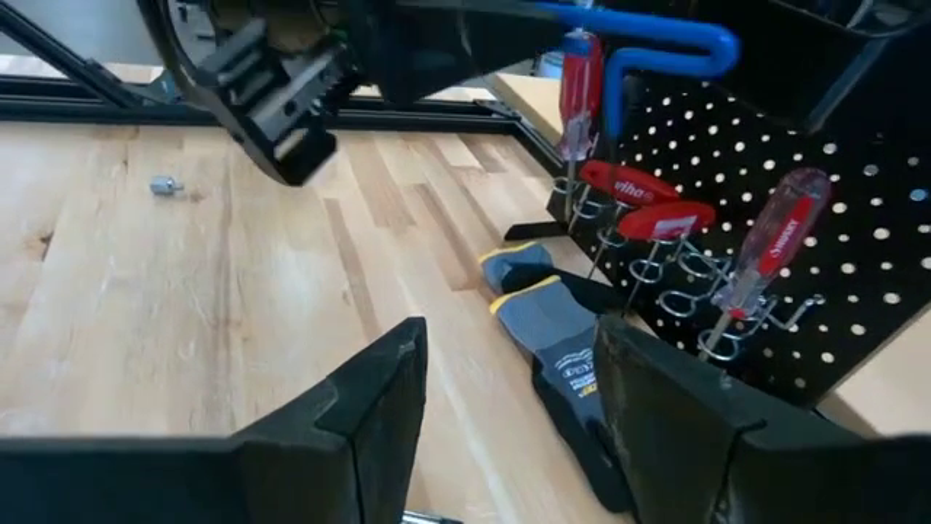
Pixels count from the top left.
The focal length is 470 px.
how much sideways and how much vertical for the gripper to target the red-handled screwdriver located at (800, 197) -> right by 15.8cm, up by 0.2cm
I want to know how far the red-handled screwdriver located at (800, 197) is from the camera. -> 23.4cm
